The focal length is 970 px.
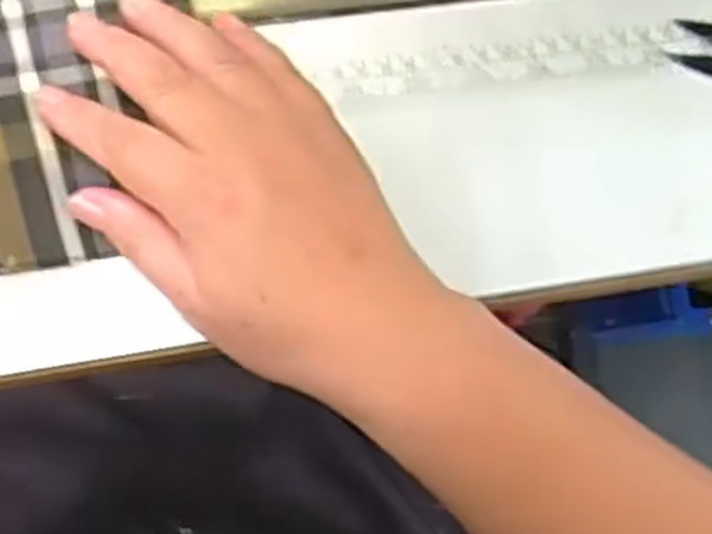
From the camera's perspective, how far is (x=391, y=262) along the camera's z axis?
1.095 ft

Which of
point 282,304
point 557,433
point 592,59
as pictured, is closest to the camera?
point 282,304

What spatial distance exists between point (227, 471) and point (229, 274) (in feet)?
0.780

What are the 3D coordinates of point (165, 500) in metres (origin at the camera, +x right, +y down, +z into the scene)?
(-0.105, 0.128, 0.517)

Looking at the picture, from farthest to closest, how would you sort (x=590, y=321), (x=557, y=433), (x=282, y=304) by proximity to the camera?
1. (x=590, y=321)
2. (x=557, y=433)
3. (x=282, y=304)

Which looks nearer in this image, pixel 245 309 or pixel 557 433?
pixel 245 309

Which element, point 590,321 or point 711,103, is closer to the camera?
point 711,103

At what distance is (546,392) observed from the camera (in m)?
0.359

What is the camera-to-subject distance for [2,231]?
0.334 meters

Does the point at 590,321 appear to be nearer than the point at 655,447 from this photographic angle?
No

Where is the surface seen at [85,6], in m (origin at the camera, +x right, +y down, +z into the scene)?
(-0.103, -0.098, 0.364)

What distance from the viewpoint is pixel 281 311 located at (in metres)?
0.314

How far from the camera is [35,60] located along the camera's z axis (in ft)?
1.160

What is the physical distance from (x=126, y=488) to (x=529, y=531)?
0.242 meters

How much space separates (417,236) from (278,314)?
9.6cm

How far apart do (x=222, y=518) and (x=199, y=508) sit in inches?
0.54

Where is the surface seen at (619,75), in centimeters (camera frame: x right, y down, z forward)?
(10.0, -7.4, 42.1)

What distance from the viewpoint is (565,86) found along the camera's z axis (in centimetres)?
41.5

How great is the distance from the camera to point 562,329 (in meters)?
1.061

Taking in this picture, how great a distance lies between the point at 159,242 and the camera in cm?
32.7

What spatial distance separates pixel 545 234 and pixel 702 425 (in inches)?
33.65

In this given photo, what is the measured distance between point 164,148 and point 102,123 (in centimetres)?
2.7

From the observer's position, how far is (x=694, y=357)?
117.7cm
